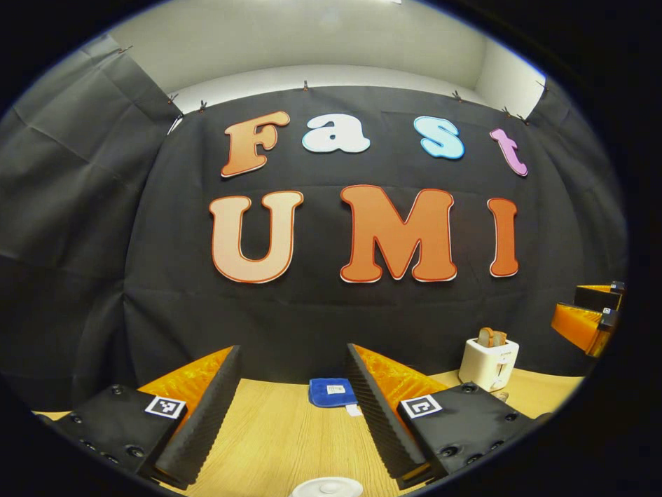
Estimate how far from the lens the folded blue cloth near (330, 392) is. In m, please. 0.515 metres
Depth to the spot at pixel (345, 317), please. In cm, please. 63.5 centimetres
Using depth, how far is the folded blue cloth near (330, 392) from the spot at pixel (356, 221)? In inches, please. 22.6 inches
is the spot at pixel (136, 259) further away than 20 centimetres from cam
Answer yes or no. yes
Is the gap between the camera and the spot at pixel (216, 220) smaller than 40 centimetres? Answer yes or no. no
